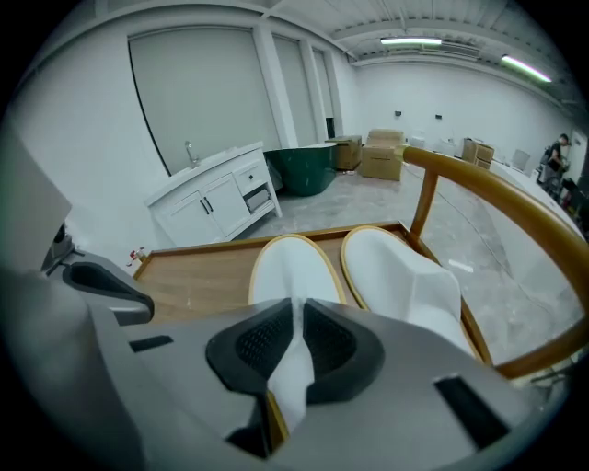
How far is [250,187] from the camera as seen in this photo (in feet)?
3.733

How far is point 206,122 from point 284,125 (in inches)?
41.44

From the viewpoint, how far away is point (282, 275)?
14.7cm

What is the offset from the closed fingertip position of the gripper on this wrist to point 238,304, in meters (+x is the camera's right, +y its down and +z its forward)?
(-0.078, 0.048, 0.066)

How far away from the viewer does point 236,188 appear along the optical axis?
103.8cm

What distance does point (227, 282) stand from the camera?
203 millimetres

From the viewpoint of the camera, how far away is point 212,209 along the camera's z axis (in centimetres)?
94.4

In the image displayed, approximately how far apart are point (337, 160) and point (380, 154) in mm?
680

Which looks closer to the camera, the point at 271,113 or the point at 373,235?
the point at 373,235

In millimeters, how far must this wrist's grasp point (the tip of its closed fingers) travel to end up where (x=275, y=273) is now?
50

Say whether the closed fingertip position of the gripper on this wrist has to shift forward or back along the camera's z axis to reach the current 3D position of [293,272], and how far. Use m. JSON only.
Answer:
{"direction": "forward", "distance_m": 0.039}

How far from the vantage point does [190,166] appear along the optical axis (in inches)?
41.25

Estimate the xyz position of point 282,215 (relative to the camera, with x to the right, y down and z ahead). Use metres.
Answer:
(-0.184, -0.185, 1.542)

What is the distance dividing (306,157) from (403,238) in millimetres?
1423

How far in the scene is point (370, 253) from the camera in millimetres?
164

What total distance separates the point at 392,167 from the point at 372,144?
44.4 cm

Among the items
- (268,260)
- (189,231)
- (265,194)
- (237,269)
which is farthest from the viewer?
(265,194)

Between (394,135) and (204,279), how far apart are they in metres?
2.612

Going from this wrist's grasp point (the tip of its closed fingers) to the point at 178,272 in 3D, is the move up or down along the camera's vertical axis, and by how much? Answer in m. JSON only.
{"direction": "down", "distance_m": 0.035}

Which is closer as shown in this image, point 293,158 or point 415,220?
point 415,220

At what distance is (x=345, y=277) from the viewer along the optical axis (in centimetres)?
17.3

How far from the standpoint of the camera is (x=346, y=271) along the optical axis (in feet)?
0.566

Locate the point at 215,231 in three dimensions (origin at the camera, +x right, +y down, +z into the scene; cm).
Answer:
(-67.5, -0.6, 102.0)

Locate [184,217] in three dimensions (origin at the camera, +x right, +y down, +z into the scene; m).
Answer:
(-0.795, -0.101, 0.795)

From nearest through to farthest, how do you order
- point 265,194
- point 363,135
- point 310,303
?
1. point 310,303
2. point 265,194
3. point 363,135

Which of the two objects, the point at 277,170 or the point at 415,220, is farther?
the point at 277,170

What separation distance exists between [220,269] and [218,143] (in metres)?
1.672
